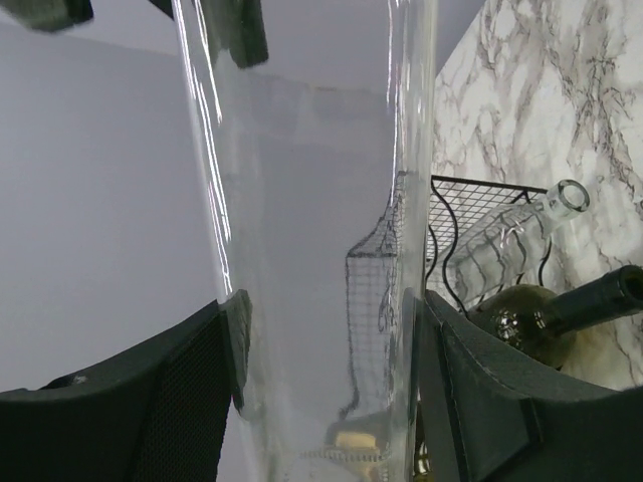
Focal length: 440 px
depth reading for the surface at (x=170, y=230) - 26.7 inches.
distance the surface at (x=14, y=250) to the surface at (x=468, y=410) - 28.0 inches.
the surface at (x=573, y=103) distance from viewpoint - 15.6 inches.
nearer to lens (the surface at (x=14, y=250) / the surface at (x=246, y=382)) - The surface at (x=246, y=382).
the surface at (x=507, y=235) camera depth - 18.6 inches.
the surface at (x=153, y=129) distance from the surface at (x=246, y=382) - 27.4 inches.
